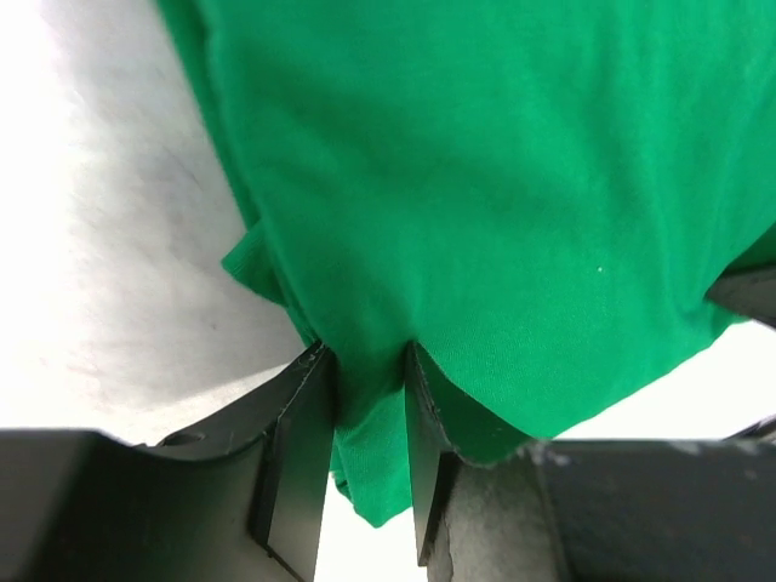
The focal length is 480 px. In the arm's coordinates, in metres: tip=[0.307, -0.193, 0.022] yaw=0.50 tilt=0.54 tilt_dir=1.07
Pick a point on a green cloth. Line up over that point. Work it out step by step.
Green cloth: at (485, 218)
Going straight down, the gripper lands at: (369, 351)
Error right in the image ≈ 0.041 m
Error up in the image ≈ 0.036 m
Image right, in the arm's axes = (cos(yaw), sin(yaw)) = (cos(0.50), sin(0.50)) = (0.878, 0.479)
Image up, in the arm's axes = (-sin(yaw), cos(yaw)) = (-0.479, 0.878)
Move = error right * image right + error up * image up = 0.041 * (0.878, 0.479) + 0.036 * (-0.479, 0.878) = (0.019, 0.051) m
New position = tip + move = (0.307, -0.193) + (0.019, 0.051) = (0.326, -0.142) m
Length of the move = sqrt(0.019^2 + 0.051^2) = 0.054 m
Lined up already (within 0.02 m)? 0.054 >= 0.02, so no
